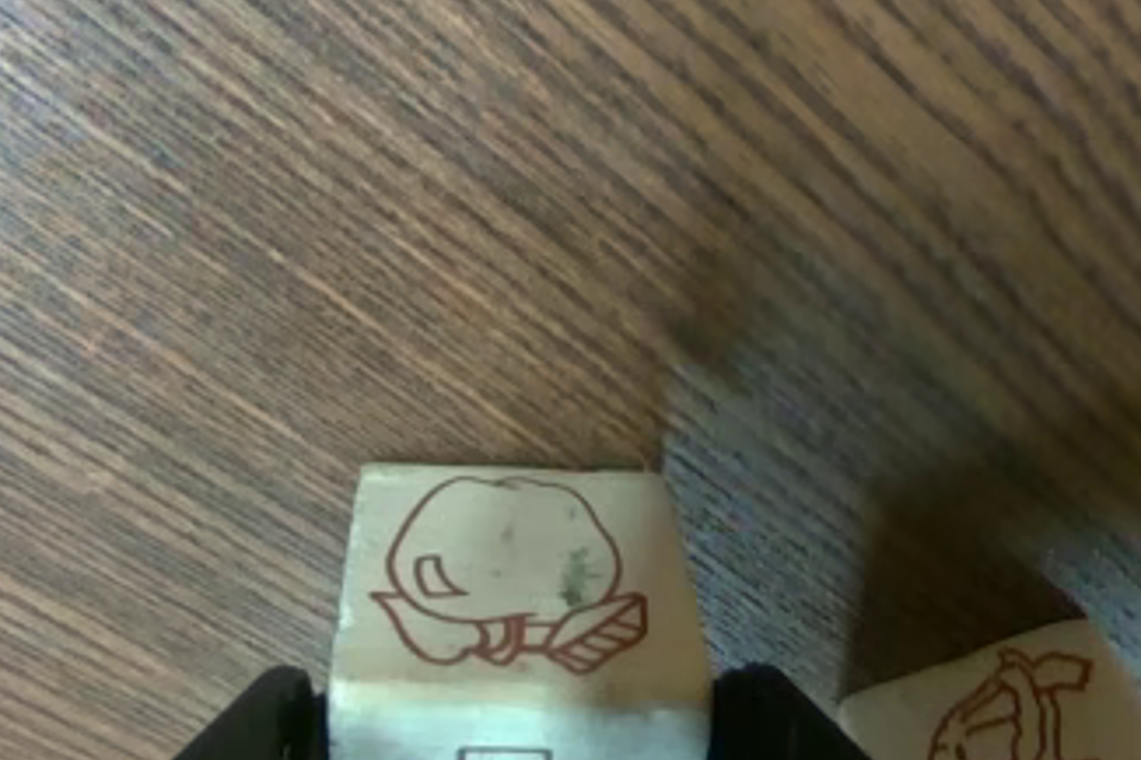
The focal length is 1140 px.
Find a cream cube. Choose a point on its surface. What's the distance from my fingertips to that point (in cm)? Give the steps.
Where the fingertips would meet: at (522, 728), depth ≈ 9.5 cm
Cream cube: at (516, 684), depth ≈ 8.7 cm
Forward = object depth − fingertip depth = 8.7 − 9.5 = -0.8 cm
Right of the fingertips ≈ 0.0 cm
Down from the fingertips ≈ -0.6 cm
Total distance = √(forward² + right² + down²) = √((-0.8)² + 0.0² + (-0.6)²) = 1.0 cm
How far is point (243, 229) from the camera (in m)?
0.100
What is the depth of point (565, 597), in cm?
9.6
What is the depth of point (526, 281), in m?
0.103
